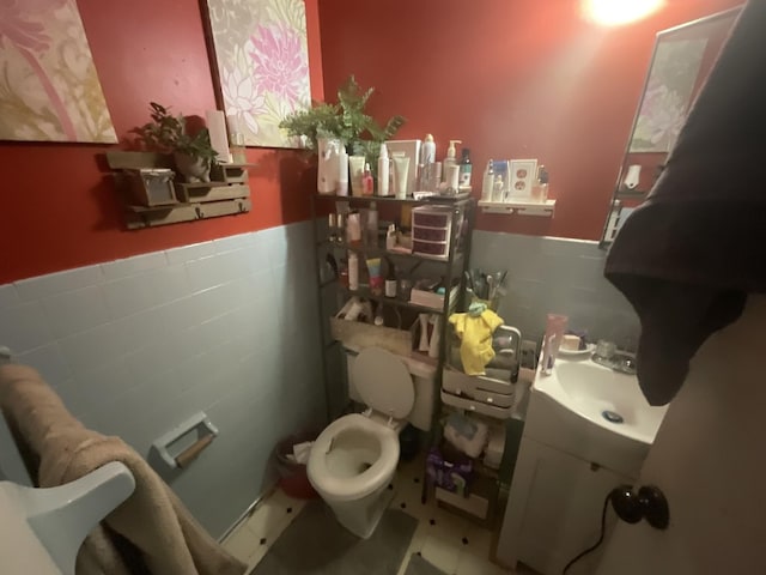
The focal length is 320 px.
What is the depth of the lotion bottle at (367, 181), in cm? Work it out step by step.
Endpoints: (367, 163), (367, 195)
Real span ~ 12.9 cm
Apparent span = 195 - 163 = 32 px
Distance from the camera = focal length * real span / apparent span = 320 * 12.9 / 32 = 129.0 cm
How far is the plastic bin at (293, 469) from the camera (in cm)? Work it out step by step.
Endpoints: (295, 434), (297, 498)
Real span ~ 32.0 cm
Apparent span = sqrt((297 - 295)**2 + (498 - 434)**2) = 64 px
Distance from the camera = focal length * real span / apparent span = 320 * 32.0 / 64 = 160.0 cm
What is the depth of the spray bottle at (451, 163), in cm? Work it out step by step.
Endpoints: (455, 139), (446, 183)
Real span ~ 17.0 cm
Apparent span = sqrt((455 - 446)**2 + (183 - 139)**2) = 45 px
Distance from the camera = focal length * real span / apparent span = 320 * 17.0 / 45 = 120.9 cm
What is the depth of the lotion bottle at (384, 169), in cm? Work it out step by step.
Endpoints: (384, 142), (383, 196)
Real span ~ 20.8 cm
Apparent span = sqrt((384 - 383)**2 + (196 - 142)**2) = 54 px
Distance from the camera = focal length * real span / apparent span = 320 * 20.8 / 54 = 123.3 cm
